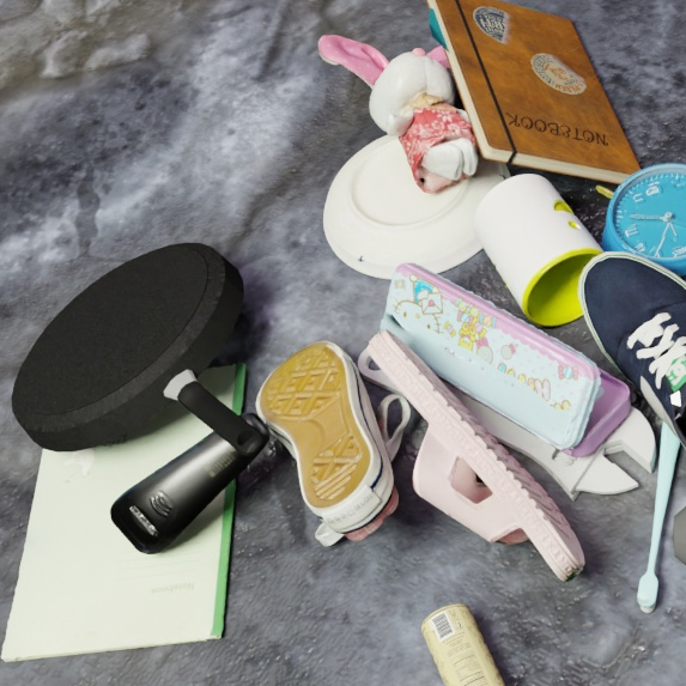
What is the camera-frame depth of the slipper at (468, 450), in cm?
81.6
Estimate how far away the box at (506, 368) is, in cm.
86.7
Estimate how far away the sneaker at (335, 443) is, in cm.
85.9
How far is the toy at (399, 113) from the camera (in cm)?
99.2
